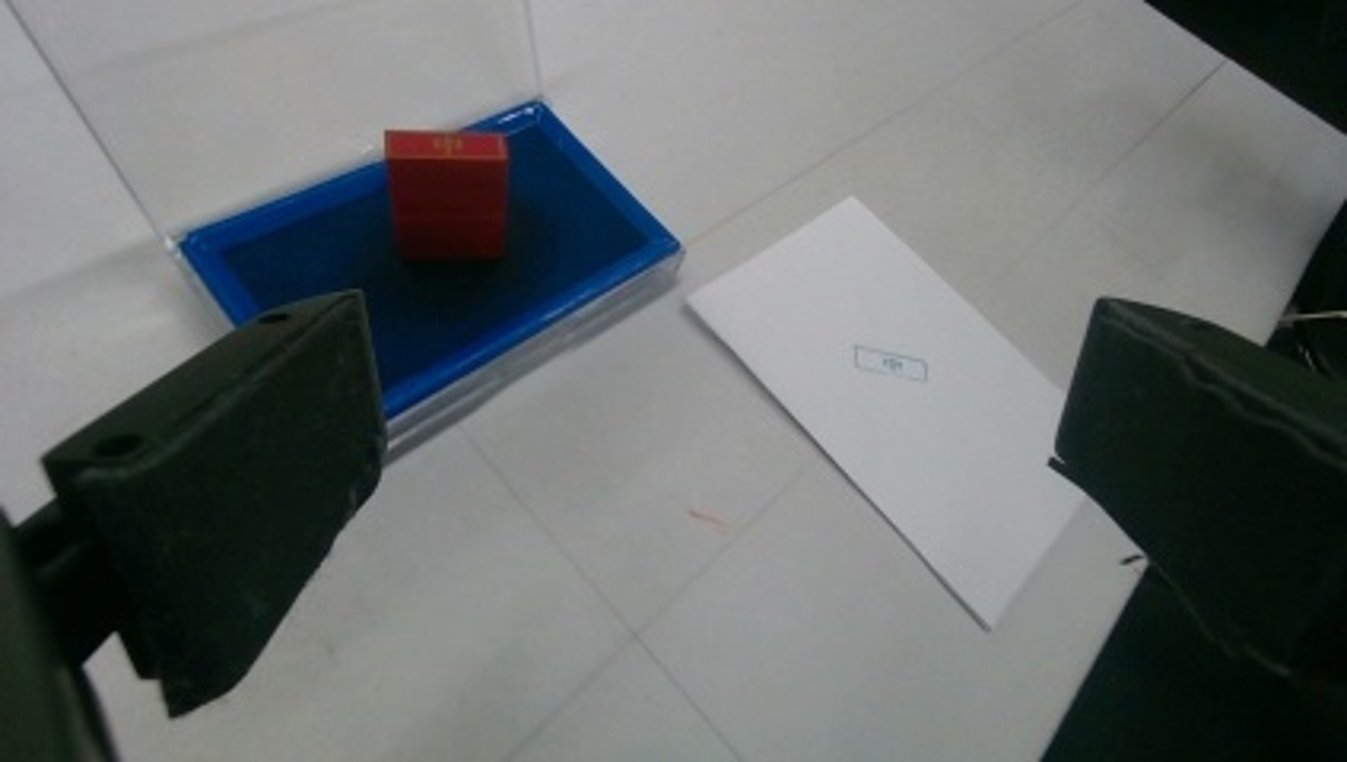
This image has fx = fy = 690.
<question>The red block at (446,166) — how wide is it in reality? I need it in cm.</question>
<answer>3.2 cm.</answer>
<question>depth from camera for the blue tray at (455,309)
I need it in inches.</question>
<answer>8.4 in.</answer>
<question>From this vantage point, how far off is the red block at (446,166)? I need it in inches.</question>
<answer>7.5 in.</answer>
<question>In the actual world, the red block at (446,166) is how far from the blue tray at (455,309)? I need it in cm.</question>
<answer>4.3 cm.</answer>
